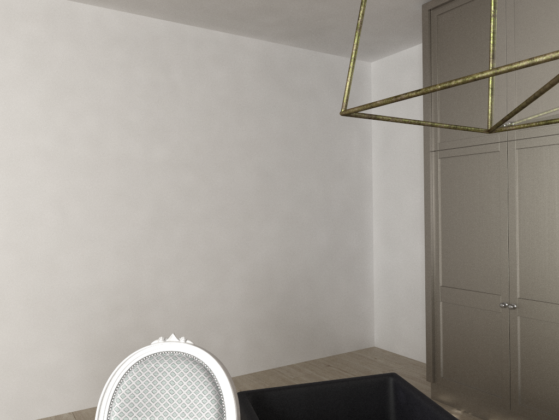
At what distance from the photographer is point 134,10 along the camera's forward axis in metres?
2.94

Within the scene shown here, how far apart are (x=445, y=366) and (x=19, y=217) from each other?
8.38 feet

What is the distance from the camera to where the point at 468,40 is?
2.67 meters

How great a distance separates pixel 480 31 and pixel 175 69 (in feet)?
6.02

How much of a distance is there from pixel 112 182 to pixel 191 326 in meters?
1.06

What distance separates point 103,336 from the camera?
289 centimetres

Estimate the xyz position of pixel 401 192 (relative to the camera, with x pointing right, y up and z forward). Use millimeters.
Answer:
(953, 139, 3781)

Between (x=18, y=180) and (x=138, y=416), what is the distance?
76.9 inches

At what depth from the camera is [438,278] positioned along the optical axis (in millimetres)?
2850

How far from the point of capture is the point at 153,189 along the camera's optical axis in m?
3.06

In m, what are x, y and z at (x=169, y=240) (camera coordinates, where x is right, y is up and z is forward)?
(-0.71, -0.19, 3.11)

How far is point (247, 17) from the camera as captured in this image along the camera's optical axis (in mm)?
3079

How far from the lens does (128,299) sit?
117 inches

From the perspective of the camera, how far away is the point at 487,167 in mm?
2580

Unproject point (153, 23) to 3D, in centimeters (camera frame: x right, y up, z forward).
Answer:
(-80, 118, 307)

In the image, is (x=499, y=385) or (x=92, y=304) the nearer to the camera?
(x=499, y=385)

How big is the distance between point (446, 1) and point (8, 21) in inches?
95.9

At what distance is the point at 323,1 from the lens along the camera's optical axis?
2851mm

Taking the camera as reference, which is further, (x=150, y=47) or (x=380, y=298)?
(x=380, y=298)

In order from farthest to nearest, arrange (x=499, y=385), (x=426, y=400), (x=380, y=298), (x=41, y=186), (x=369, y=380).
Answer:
(x=380, y=298), (x=41, y=186), (x=499, y=385), (x=369, y=380), (x=426, y=400)

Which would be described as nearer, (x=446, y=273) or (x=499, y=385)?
(x=499, y=385)

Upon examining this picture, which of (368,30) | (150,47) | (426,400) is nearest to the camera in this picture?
(426,400)

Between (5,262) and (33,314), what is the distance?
1.06 ft
